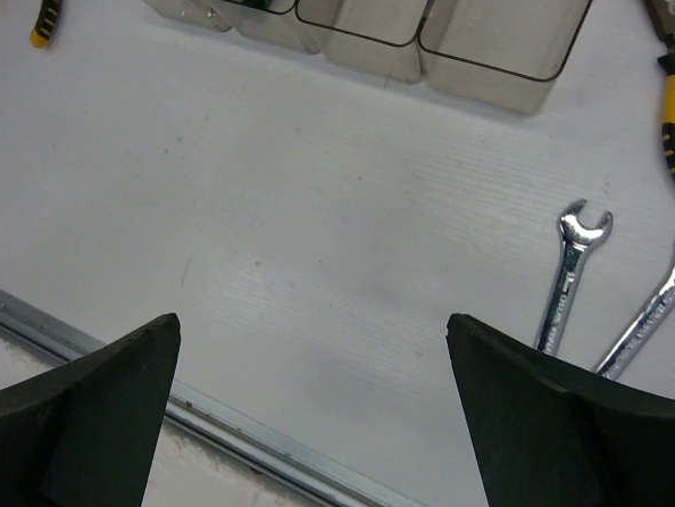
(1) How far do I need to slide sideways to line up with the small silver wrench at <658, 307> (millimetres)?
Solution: I'd say 205 millimetres right.
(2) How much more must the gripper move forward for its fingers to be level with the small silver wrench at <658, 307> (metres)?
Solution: The small silver wrench at <658, 307> is 0.07 metres ahead.
